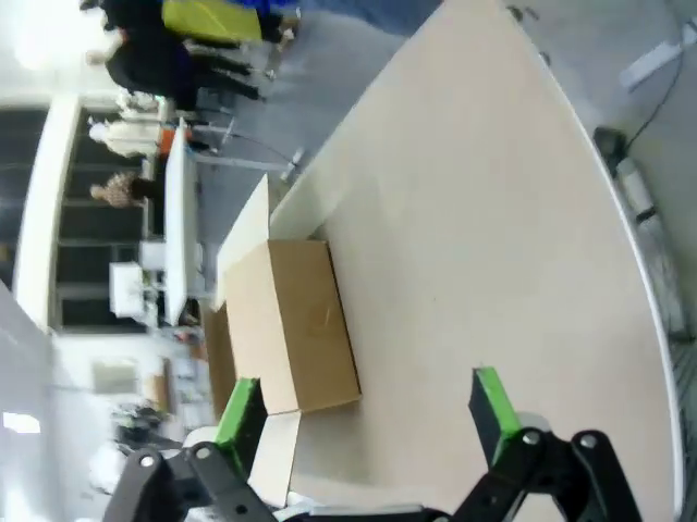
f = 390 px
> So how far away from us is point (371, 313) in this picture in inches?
20.5 inches
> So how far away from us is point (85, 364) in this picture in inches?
173.7 inches
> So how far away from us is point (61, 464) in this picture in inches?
149.9 inches
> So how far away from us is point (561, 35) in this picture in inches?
42.5 inches
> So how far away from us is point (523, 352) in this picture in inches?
13.0 inches
